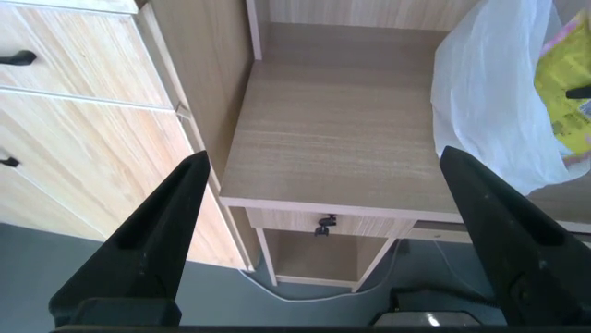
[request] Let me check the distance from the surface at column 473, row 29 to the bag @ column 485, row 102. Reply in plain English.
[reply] The surface at column 473, row 29 and the bag @ column 485, row 102 sit about 12.6 cm from each other.
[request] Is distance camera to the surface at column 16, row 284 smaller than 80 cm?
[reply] no
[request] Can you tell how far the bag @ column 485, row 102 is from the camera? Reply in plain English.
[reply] The depth at the bag @ column 485, row 102 is 40.2 cm.
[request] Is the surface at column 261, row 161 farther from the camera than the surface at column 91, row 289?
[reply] yes
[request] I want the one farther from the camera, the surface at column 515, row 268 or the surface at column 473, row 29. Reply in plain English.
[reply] Of the surface at column 515, row 268 and the surface at column 473, row 29, the camera is farther from the surface at column 473, row 29.
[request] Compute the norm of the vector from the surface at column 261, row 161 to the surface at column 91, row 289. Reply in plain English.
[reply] Measured in 3D, the distance from the surface at column 261, row 161 to the surface at column 91, row 289 is 39.7 cm.
